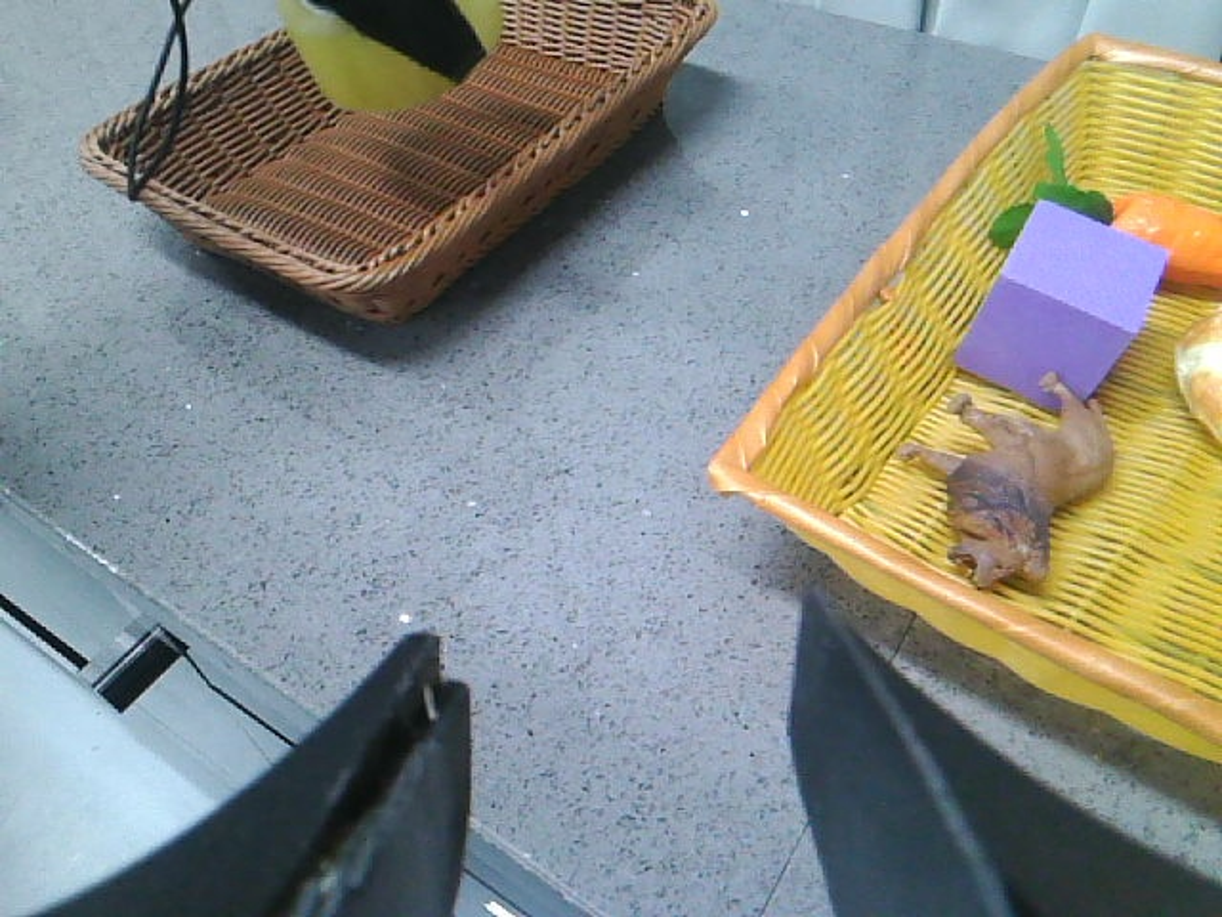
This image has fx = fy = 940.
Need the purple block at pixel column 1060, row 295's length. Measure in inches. around 3.2 in
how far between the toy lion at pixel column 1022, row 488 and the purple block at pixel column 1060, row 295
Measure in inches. 3.5 in or so.
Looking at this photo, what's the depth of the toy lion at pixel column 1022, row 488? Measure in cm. Estimated at 36.3 cm.
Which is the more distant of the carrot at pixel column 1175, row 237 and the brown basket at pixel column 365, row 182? The brown basket, by depth.
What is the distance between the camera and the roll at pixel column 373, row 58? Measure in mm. I'd estimate 464 mm.
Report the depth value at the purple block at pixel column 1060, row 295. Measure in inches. Around 15.5 in.
